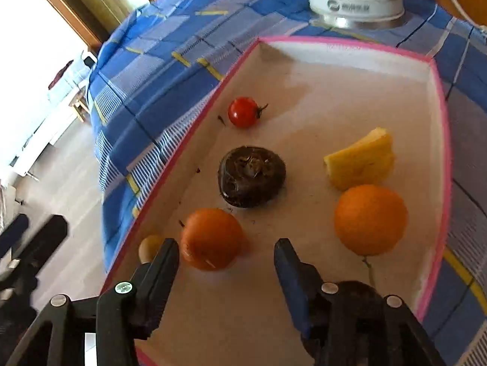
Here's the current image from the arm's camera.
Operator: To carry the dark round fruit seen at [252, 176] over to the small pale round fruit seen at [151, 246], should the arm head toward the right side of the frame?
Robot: no
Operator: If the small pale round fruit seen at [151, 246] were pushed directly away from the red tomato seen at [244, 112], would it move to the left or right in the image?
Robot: left
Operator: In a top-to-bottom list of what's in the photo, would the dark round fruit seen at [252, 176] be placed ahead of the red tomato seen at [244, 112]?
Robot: no
